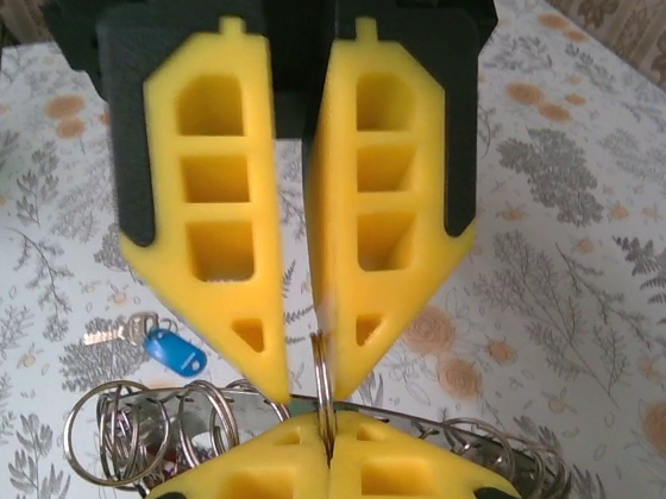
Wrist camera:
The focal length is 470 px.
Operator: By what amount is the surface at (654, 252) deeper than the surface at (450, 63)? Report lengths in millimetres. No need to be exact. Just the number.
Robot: 307
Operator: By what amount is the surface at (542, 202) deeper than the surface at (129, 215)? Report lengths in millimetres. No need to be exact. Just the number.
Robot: 347
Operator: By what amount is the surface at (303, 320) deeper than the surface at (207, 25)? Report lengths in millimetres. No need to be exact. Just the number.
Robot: 264
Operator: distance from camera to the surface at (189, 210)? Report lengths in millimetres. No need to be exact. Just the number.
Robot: 74
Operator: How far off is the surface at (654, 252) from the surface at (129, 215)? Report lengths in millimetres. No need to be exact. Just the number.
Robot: 436
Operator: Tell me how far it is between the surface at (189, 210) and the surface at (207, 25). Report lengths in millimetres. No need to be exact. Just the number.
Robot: 30
